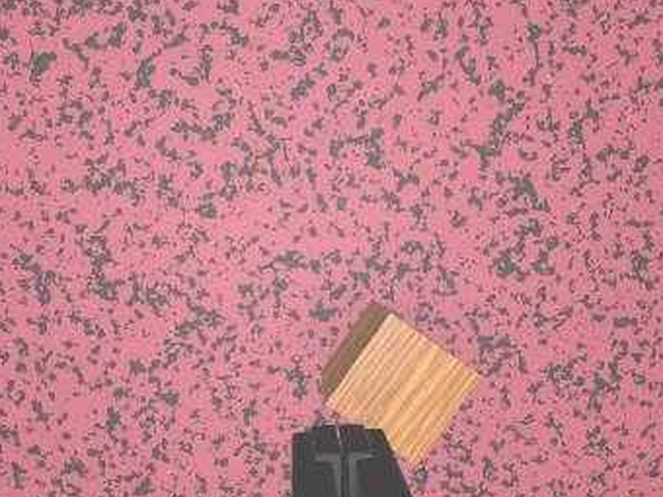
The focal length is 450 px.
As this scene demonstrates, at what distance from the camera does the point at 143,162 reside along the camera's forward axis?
0.242 metres

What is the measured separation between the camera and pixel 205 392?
0.807 feet

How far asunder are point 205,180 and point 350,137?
0.267ft

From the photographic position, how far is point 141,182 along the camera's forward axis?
0.242m

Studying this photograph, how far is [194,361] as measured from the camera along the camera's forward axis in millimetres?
245

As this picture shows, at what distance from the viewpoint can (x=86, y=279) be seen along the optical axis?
241 millimetres

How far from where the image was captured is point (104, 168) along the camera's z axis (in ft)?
0.790

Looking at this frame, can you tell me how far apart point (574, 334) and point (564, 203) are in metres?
0.073

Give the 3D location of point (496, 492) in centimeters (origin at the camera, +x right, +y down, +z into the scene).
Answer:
(9.3, 14.0, 25.8)

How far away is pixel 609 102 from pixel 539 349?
0.139m

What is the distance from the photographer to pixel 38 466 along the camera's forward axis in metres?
0.240

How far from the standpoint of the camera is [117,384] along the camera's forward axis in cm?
24.2

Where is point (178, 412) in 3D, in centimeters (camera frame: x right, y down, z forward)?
(-8.7, 9.2, 24.5)

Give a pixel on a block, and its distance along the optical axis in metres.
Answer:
(396,381), 0.202 metres
